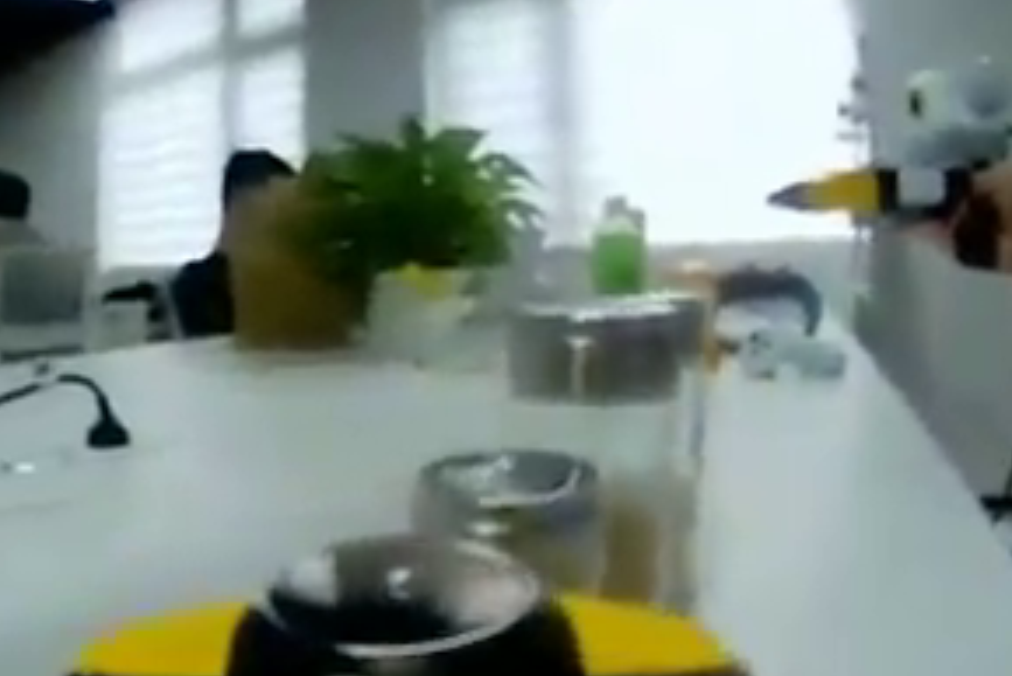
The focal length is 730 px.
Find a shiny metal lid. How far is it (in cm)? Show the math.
Position in the image: (625, 348)
Opposite edges: (604, 300), (613, 401)
Size in pixels = sqrt((613 - 604)^2 + (401 - 300)^2) = 101 px
Actual size: about 2.9 cm
Depth = focal length * actual size / size in pixels = 730 * 2.9 / 101 = 21.0 cm
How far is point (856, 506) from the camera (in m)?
0.331
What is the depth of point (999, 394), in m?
1.815
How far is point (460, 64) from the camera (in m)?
2.900
